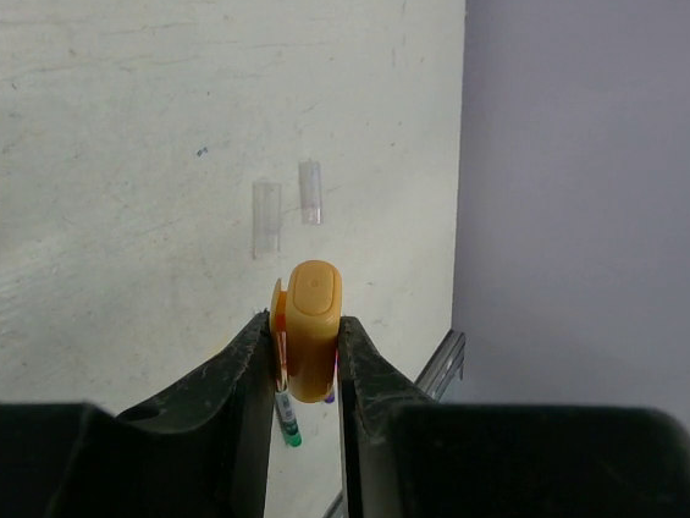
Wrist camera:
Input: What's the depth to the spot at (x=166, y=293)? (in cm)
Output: 22.4 cm from the camera.
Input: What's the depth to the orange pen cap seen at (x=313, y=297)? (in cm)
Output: 12.4 cm from the camera.
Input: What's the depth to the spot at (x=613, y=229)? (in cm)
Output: 58.1 cm from the camera.
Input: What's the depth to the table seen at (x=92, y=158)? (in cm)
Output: 18.1 cm from the camera.
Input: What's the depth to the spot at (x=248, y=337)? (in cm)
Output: 11.7 cm from the camera.
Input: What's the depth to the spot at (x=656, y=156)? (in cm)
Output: 53.2 cm from the camera.
